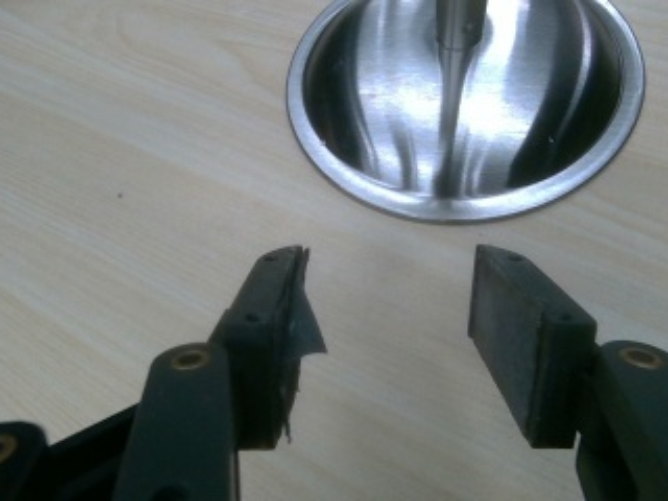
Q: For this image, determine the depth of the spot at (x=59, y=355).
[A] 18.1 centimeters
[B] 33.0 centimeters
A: [A] 18.1 centimeters
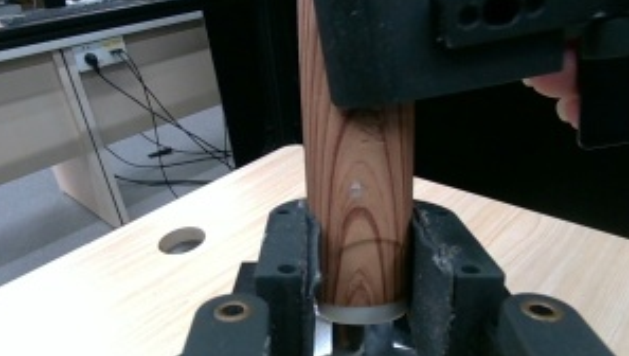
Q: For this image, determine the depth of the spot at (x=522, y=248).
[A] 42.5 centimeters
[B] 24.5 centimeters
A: [A] 42.5 centimeters
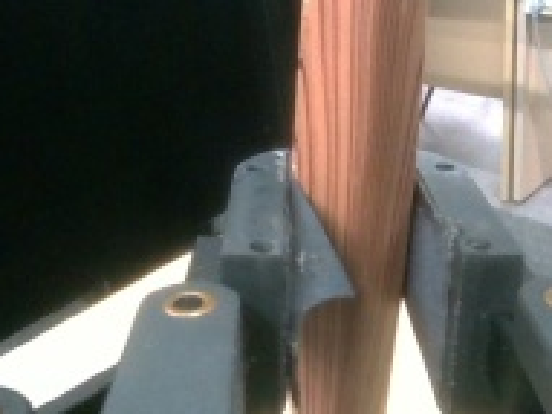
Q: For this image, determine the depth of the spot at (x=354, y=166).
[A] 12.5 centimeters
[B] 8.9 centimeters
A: [B] 8.9 centimeters
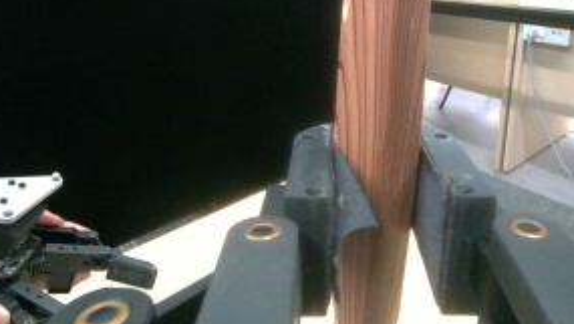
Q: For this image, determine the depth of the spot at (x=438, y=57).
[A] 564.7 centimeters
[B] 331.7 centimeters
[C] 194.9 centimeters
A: [C] 194.9 centimeters
